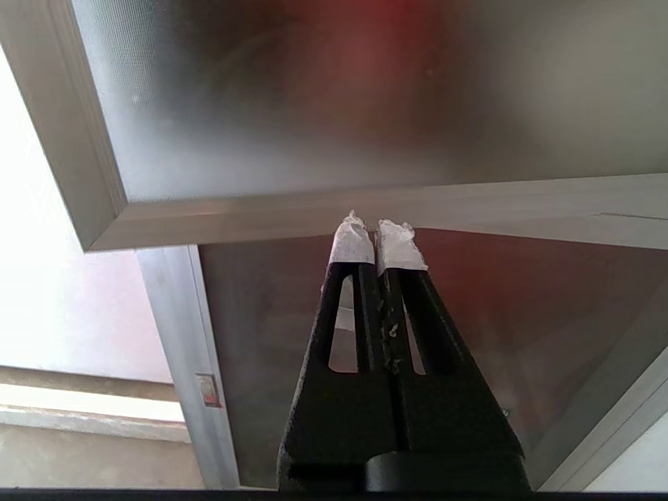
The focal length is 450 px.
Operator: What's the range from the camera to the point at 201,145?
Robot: 39.2 cm
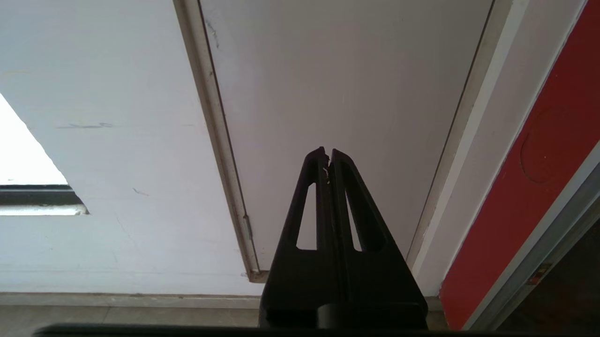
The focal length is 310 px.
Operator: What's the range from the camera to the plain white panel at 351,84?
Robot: 68.5 cm
